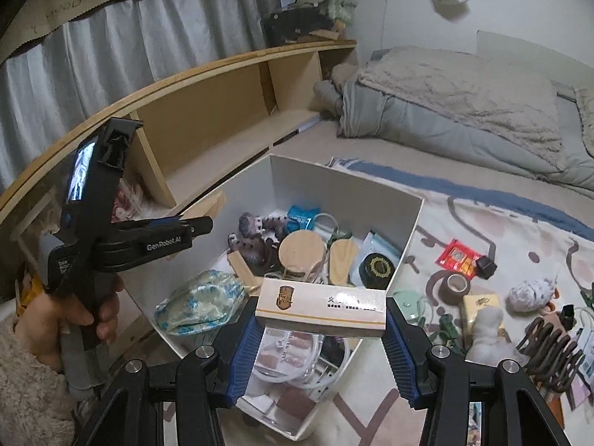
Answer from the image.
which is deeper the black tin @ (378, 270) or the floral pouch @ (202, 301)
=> Farther: the black tin
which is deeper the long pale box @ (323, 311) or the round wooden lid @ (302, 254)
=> Farther: the round wooden lid
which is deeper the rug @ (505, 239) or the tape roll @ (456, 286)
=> Farther: the rug
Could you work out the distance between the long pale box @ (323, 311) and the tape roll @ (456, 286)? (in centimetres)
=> Roughly 26.9 cm in a straight line.
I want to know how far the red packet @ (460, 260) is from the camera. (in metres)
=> Its depth is about 0.351 m.
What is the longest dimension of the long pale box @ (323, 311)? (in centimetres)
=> I'd put the long pale box @ (323, 311) at 5.3 cm.
